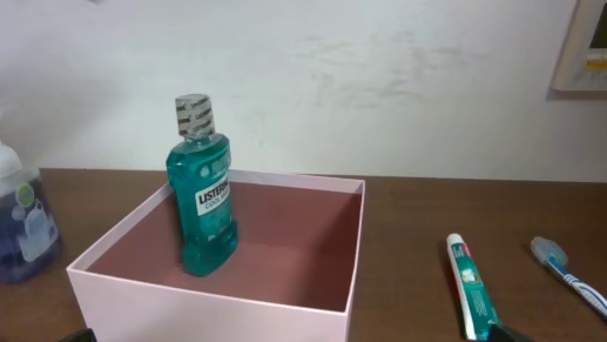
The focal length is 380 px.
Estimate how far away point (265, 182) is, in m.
0.401
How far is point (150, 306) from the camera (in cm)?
24.8
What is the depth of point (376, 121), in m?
0.584
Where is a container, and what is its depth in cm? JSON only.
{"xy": [217, 341], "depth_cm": 25.2}
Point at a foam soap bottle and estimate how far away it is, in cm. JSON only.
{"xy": [11, 201], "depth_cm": 36.3}
